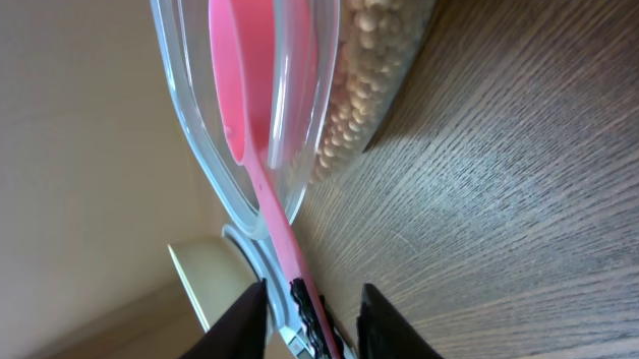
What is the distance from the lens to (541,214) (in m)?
0.117

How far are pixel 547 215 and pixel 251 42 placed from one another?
116mm

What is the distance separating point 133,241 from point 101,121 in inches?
15.32

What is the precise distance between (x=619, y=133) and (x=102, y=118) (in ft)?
1.955

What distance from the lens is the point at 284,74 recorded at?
78 millimetres

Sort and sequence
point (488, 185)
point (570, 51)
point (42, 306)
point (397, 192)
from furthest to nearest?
point (42, 306) → point (397, 192) → point (488, 185) → point (570, 51)

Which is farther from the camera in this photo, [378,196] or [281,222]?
[378,196]

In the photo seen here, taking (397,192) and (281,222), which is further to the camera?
(397,192)

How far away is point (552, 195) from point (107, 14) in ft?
1.630

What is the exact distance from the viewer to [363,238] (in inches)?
8.71

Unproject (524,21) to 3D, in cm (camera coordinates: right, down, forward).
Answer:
(6.2, -4.7, 9.9)

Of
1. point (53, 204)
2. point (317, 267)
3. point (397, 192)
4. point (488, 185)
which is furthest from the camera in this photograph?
point (53, 204)

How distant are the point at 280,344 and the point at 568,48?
60.5 centimetres

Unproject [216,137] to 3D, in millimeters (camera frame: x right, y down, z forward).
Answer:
(-62, -25, 199)

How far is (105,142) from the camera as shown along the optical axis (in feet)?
1.771

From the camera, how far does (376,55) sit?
0.111 metres

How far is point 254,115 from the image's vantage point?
10.8 centimetres

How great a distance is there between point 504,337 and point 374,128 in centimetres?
11.3

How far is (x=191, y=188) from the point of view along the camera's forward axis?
2.513 feet

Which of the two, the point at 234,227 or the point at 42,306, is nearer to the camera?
the point at 234,227

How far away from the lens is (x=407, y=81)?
142 mm

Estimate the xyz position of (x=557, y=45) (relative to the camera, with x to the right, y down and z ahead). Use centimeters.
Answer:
(6.8, -3.9, 9.5)

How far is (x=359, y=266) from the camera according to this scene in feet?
0.787
